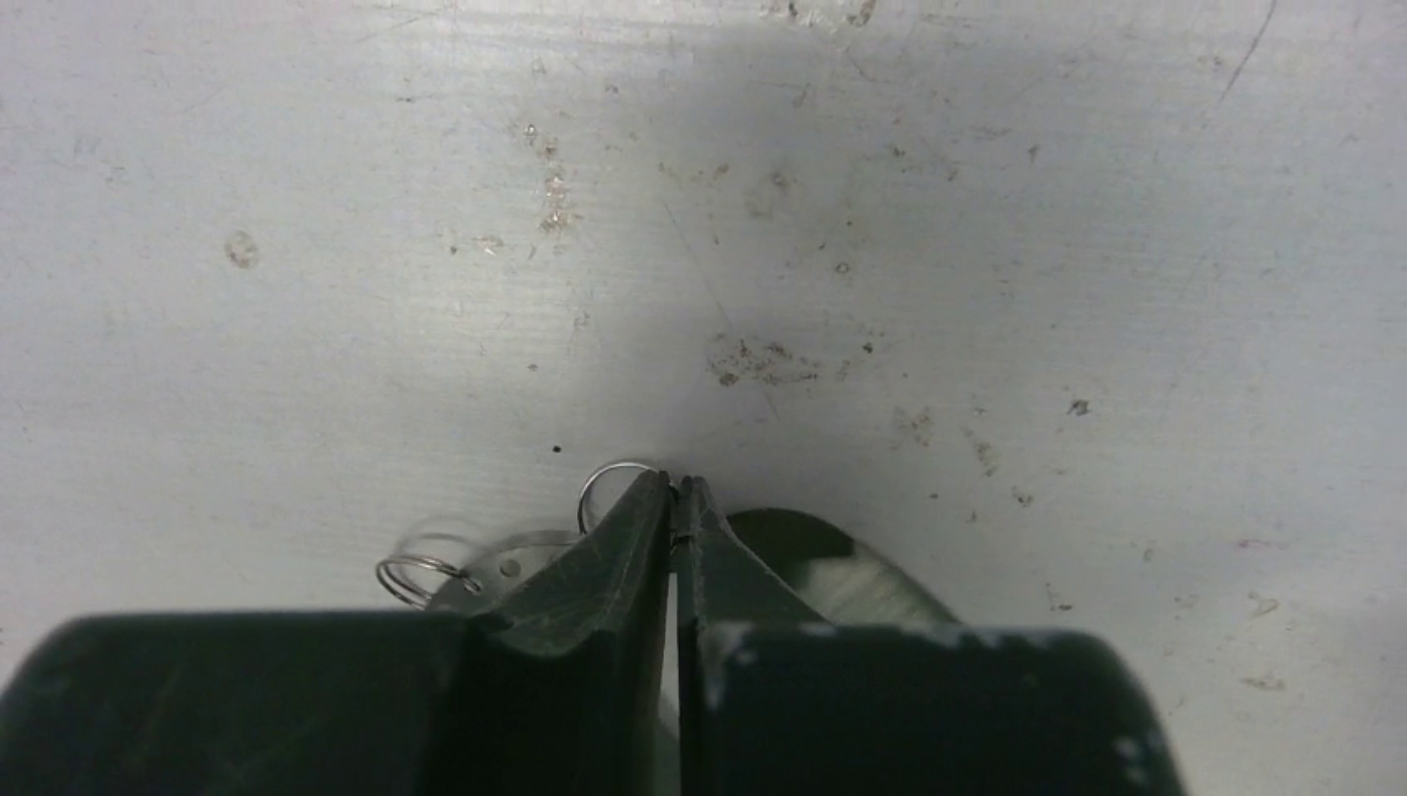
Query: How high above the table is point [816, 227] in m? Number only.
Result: 0.000
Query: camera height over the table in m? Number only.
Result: 0.134
